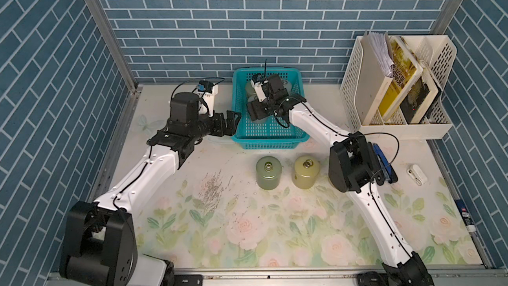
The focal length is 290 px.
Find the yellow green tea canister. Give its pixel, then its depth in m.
(268, 167), 0.884 m
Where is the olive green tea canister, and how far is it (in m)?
(305, 175), 0.887 m
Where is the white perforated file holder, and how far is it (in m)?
(392, 86), 1.016 m
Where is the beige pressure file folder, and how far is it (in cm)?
(372, 80), 83.4 cm
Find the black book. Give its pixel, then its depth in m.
(417, 101), 1.003 m
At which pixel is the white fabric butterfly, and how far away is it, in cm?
(142, 120), 112.1 cm
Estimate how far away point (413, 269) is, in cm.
66.1
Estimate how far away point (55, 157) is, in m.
0.807
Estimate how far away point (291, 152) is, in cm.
102.7
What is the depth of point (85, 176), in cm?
94.9
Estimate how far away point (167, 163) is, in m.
0.571
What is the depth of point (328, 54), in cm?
115.7
